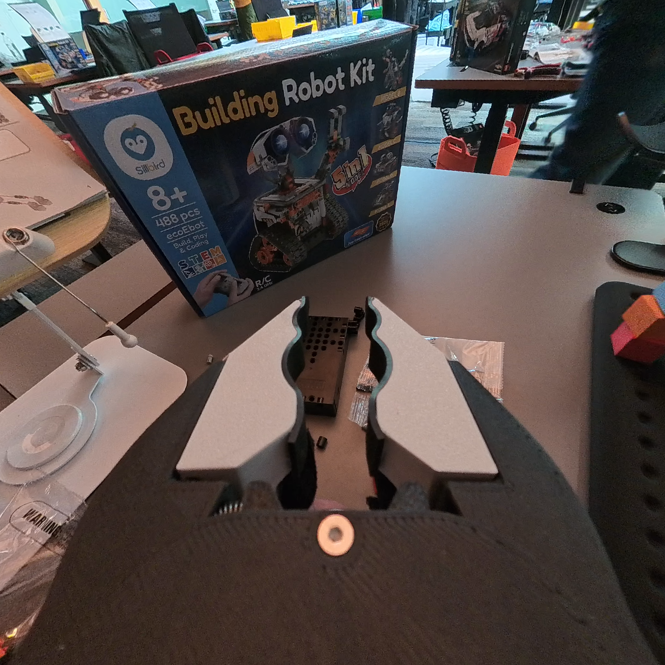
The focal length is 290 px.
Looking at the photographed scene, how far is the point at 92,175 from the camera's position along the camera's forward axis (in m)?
0.228

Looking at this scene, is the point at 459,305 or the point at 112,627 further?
the point at 459,305

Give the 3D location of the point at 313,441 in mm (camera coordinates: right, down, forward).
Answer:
(-16, 96, 259)

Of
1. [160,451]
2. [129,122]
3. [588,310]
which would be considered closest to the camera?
[160,451]

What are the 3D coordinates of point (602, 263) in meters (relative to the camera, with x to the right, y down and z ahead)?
(0.338, -0.086, 0.358)

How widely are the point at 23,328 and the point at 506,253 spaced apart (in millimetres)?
667

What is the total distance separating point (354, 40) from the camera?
26.9 cm

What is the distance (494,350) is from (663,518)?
0.155 metres

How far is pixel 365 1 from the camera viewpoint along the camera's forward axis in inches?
165.04

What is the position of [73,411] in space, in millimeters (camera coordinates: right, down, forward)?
(-256, 78, 295)

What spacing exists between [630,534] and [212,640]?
25.8cm

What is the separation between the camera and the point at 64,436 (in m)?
0.278

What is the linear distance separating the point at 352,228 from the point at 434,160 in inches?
92.49

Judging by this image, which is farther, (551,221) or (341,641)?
(551,221)

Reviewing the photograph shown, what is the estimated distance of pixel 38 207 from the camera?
0.204 metres

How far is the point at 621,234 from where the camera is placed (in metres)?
0.390

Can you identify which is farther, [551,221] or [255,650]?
[551,221]

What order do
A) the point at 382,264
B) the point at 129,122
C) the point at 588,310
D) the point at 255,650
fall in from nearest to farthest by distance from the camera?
the point at 255,650
the point at 129,122
the point at 588,310
the point at 382,264

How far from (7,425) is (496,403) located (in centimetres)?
44.1

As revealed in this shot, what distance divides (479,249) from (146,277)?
0.495 meters

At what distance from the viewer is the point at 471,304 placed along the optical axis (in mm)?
342

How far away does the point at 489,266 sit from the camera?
1.247ft

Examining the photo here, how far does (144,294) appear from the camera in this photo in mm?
428
